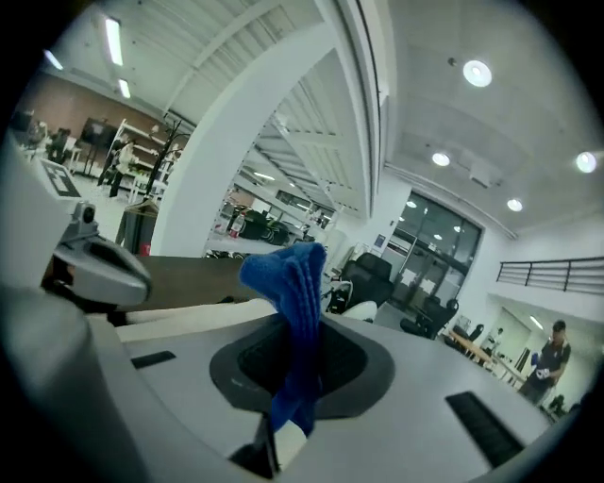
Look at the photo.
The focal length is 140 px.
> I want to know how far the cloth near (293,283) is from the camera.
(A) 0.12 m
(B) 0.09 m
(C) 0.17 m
B
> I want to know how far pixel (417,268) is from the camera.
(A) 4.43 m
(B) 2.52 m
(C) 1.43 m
A
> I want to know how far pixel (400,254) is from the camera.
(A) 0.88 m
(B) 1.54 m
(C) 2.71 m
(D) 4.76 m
D
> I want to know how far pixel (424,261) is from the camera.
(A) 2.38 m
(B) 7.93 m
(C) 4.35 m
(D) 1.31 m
C
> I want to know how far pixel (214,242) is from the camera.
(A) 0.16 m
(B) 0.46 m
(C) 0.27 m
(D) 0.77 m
D
